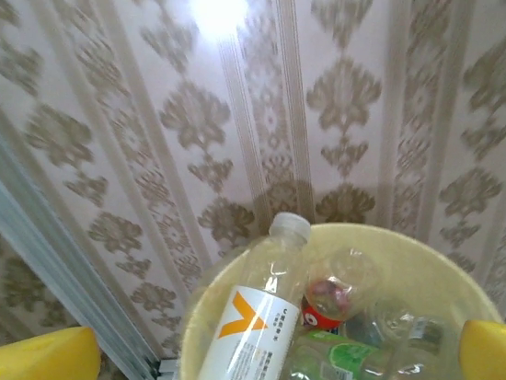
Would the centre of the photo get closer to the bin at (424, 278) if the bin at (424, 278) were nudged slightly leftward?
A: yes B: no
A: yes
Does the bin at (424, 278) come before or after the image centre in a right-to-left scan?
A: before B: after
A: before
